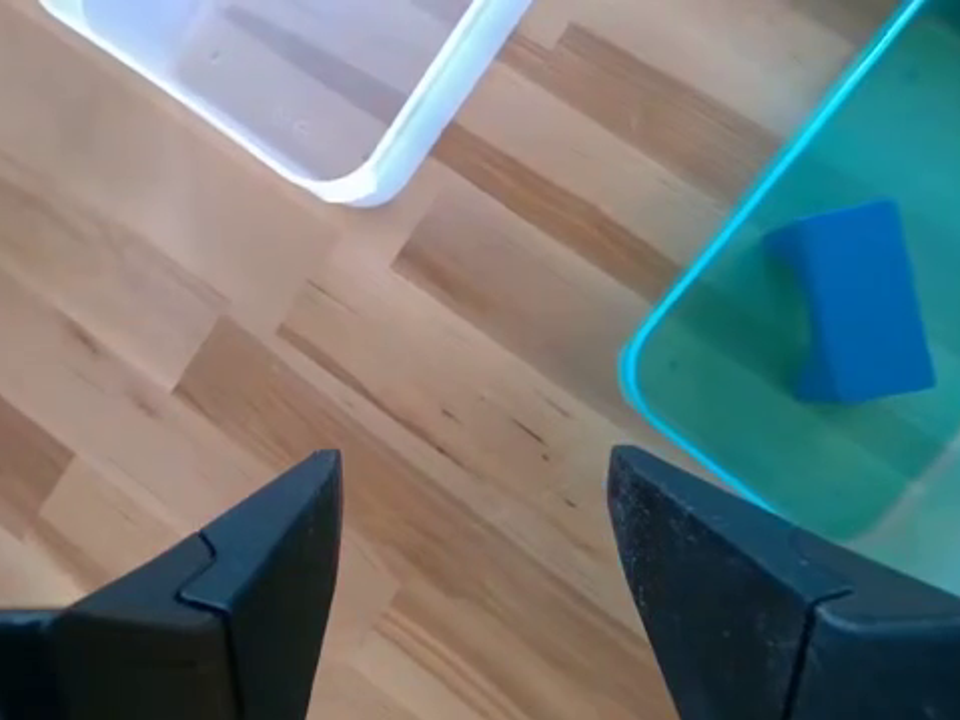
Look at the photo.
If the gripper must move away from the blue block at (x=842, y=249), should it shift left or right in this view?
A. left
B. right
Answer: A. left
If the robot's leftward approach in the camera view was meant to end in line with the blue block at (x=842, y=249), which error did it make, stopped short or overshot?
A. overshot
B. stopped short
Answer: A. overshot
